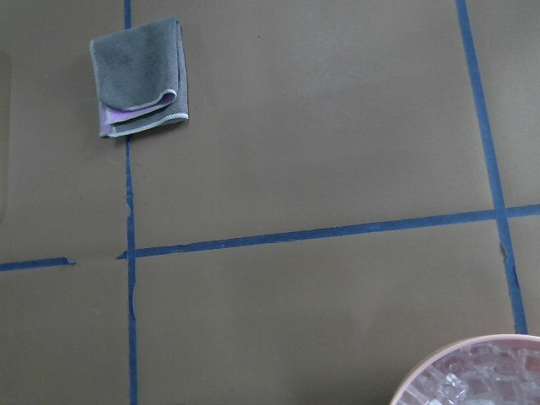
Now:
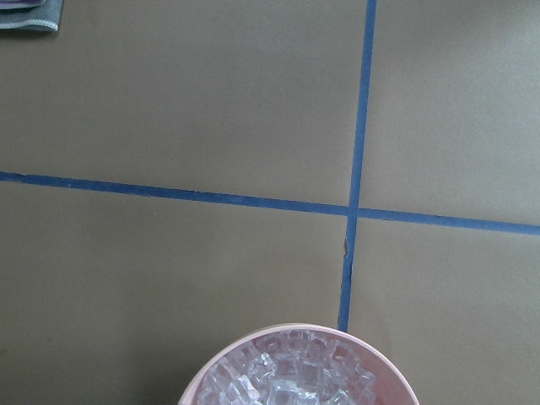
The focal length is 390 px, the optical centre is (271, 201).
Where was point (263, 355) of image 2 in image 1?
[449, 376]
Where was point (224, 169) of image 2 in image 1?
[357, 200]
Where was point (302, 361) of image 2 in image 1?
[492, 377]
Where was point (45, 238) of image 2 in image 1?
[213, 296]
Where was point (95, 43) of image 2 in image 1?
[220, 120]
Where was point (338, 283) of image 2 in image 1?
[505, 291]
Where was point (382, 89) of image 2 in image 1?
[497, 86]
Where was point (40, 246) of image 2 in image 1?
[210, 305]
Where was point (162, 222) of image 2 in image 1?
[310, 262]
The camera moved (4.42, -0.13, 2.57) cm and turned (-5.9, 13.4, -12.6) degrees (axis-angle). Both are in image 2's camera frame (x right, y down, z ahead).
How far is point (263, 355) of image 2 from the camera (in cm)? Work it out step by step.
Match in image 1: (449, 376)
Lens distortion: small
Without the rotation = (449, 376) rotated by (5.9, -13.4, 12.6) degrees = (311, 342)
Shift in x = 311 - 263 = 48 px
Pixels from centre = 311 - 271 = 40 px
Depth = (focal length * move right - pixels from centre * move ahead) / shift = (390 * 4.42 - 40 * 2.57) / 48 = (1723.8 - 102.8) / 48 = 1621 / 48 = 33.8 cm
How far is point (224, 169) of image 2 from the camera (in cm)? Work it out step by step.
Match in image 1: (357, 200)
Lens distortion: small
Without the rotation = (357, 200) rotated by (5.9, -13.4, 12.6) degrees = (268, 169)
Shift in x = 268 - 224 = 44 px
Pixels from centre = 268 - 271 = -3 px
Depth = (focal length * move right - pixels from centre * move ahead) / shift = (390 * 4.42 - (-3) * 2.57) / 44 = (1723.8 - (-7.71)) / 44 = 1731.51 / 44 = 39.4 cm
